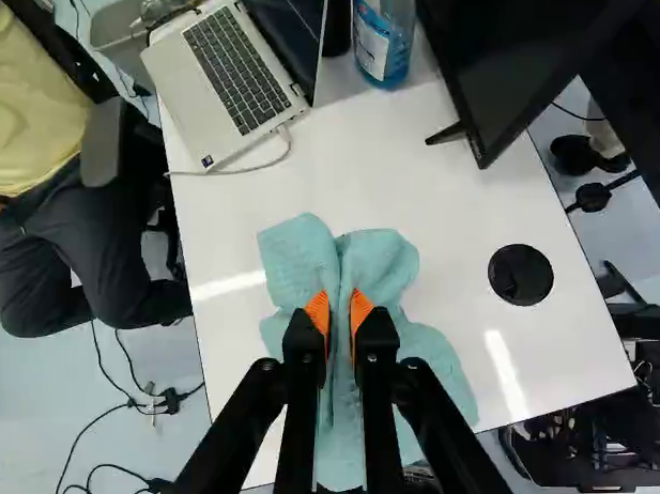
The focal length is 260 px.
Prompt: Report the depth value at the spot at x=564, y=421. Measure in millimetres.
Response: 808 millimetres

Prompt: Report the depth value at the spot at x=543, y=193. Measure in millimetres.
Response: 381 millimetres

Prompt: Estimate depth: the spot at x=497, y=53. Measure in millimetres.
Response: 273 millimetres

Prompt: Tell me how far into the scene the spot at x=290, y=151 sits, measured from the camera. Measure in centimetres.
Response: 44.9 centimetres

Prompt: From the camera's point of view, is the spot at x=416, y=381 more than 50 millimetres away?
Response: yes

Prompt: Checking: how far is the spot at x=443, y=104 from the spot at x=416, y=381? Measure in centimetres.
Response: 46.2 centimetres

